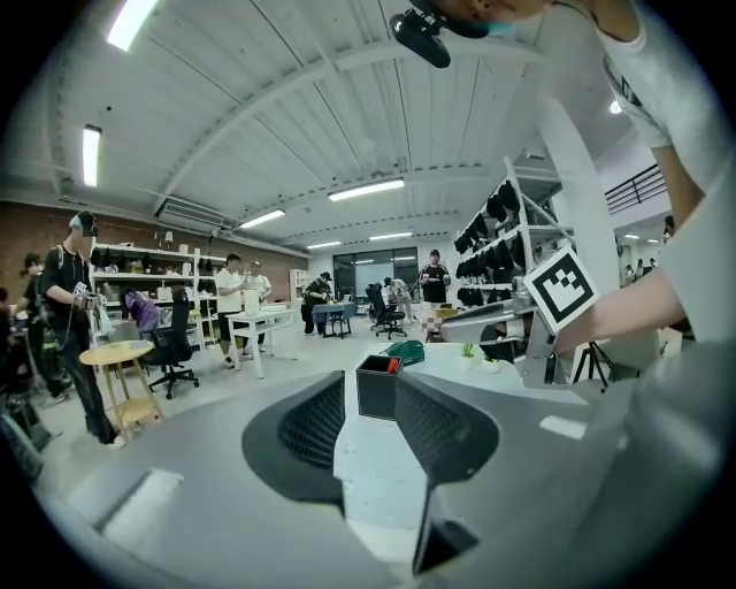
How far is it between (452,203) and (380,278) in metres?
2.553

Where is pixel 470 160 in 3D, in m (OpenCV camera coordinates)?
(1.465, -1.901, 1.947)

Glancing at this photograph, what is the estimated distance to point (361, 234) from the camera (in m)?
4.447

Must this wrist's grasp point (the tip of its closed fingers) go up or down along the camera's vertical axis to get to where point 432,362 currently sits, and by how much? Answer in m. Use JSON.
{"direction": "down", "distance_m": 0.202}

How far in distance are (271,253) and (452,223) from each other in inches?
197.09

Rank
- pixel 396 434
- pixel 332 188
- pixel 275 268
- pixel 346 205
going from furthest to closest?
pixel 275 268 → pixel 346 205 → pixel 332 188 → pixel 396 434

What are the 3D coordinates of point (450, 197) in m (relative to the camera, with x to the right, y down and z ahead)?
(1.618, -1.898, 3.059)

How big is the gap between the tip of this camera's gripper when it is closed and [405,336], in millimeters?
3422

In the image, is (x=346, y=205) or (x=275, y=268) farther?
(x=275, y=268)

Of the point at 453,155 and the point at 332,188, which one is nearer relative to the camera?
the point at 453,155

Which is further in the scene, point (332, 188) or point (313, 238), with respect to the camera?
point (313, 238)

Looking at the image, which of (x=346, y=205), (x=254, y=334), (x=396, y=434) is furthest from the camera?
(x=346, y=205)

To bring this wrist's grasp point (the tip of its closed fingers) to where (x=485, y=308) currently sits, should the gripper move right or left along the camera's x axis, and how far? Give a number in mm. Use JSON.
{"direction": "right", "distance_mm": 154}

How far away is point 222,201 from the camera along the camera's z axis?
242.5cm

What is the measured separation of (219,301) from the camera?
6.490 feet

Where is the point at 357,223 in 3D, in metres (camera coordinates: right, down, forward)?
(-0.325, -1.762, 4.323)

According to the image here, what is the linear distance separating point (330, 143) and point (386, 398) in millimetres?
2495

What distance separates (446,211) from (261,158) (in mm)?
3752

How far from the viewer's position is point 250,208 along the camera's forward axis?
2.904 meters

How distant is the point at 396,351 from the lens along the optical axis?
57.0 cm

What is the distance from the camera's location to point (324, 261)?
4.856m

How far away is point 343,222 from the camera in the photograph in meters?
4.202

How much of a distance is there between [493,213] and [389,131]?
1.478 metres

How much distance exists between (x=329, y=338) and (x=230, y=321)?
1.919 metres

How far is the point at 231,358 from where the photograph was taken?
2.117 meters

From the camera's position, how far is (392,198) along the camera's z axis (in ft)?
10.322

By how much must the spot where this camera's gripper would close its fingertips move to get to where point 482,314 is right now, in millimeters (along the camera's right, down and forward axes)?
(141, -23, 96)
